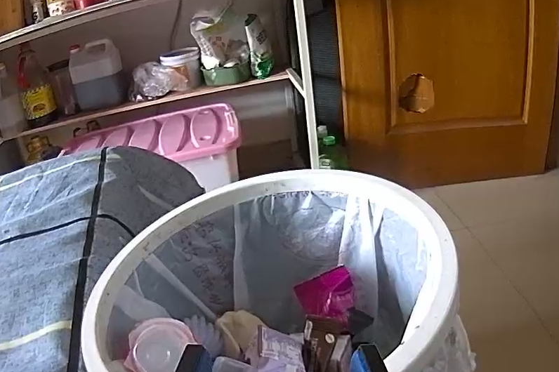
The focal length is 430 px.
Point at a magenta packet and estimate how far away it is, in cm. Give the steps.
Pixel: (325, 287)
Endpoints: (303, 309), (353, 288)
Size in the image = √((353 − 303)² + (309 − 288)²) = 54 px
Actual size ≈ 4.5 cm
Depth = focal length × actual size ÷ size in the image = 430 × 4.5 ÷ 54 = 35.8 cm
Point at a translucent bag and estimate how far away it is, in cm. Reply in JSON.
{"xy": [371, 228], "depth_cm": 33.1}
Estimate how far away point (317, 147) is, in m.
1.11
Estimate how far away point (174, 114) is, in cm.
128.0
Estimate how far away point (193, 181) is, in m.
0.62
